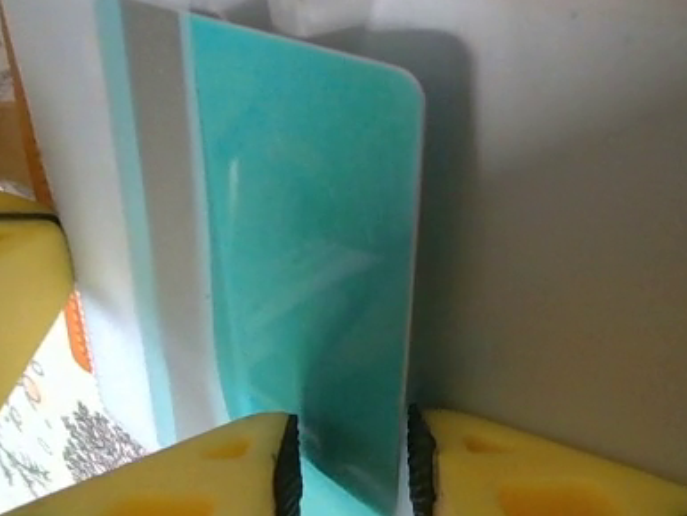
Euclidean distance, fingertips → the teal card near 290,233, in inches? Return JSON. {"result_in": 1.2}
